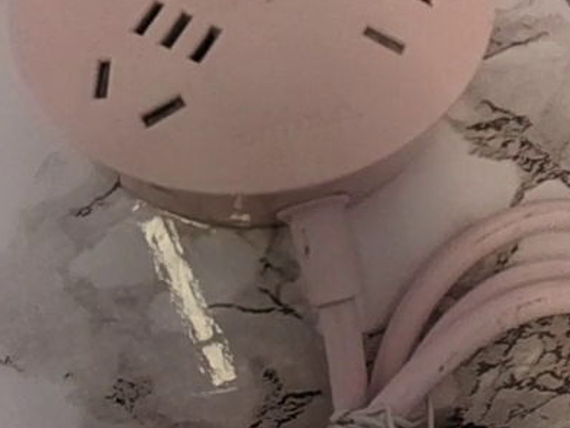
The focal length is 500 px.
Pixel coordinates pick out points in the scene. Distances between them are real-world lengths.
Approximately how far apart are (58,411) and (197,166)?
0.068 meters

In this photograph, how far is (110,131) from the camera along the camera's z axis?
0.081 metres

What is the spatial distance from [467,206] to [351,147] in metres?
0.041

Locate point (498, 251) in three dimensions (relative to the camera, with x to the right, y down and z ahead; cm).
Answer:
(4.8, 0.8, 10.5)

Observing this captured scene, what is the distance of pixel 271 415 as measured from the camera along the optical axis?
0.100m

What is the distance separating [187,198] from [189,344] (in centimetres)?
3.6

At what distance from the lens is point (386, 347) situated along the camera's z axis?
0.097 meters

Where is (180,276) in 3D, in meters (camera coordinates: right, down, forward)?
(-0.022, 0.013, 0.105)

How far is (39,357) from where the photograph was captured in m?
0.102

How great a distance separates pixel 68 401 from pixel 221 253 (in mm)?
49

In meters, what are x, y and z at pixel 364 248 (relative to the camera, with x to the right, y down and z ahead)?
(0.017, 0.007, 0.105)

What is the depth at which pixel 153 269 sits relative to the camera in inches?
4.15

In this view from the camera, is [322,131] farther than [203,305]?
No

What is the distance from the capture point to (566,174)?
10.8 centimetres

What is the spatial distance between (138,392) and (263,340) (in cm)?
3.0

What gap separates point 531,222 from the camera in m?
0.104

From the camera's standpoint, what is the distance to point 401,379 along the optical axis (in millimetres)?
83

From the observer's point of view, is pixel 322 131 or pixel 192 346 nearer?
pixel 322 131

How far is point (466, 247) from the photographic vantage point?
101mm

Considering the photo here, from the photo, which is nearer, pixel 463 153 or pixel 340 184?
pixel 340 184

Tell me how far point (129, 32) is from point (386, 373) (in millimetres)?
81
